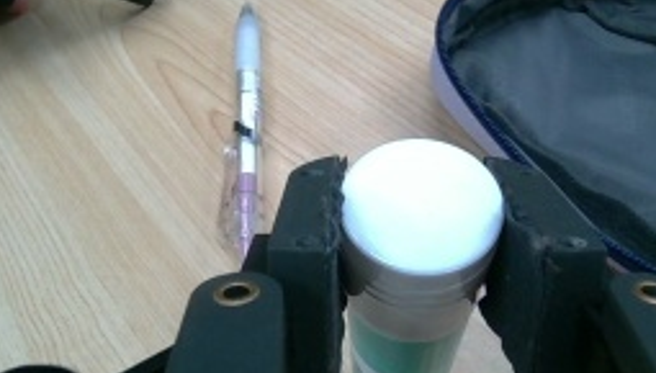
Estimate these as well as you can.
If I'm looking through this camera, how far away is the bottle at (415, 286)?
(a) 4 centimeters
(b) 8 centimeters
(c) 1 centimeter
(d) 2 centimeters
b
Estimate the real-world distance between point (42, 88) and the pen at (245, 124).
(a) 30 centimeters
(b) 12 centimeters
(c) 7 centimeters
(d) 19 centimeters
b
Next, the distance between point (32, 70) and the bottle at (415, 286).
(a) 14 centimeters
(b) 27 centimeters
b
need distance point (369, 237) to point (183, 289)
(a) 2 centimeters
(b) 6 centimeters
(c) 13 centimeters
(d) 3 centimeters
c
